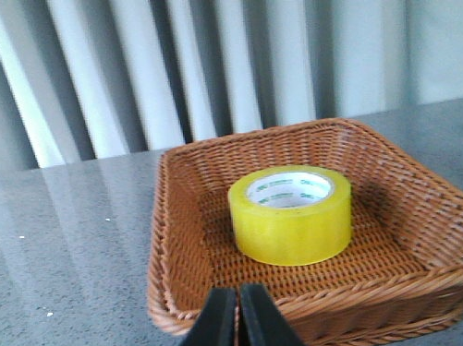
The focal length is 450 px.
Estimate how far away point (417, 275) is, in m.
0.262
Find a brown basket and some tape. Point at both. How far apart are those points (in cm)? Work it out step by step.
Brown basket: pixel (427, 248), depth ≈ 36.1 cm
Tape: pixel (289, 209), depth ≈ 37.0 cm
Offset in the image plane ≈ 11.2 cm
Depth offset = 37.0 - 36.1 = 0.9 cm
Total distance = √(offset in the image plane² + depth offset²) = √(11.2² + 0.9²) = 11.2 cm
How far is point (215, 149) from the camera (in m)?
0.539
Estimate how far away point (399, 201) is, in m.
0.409
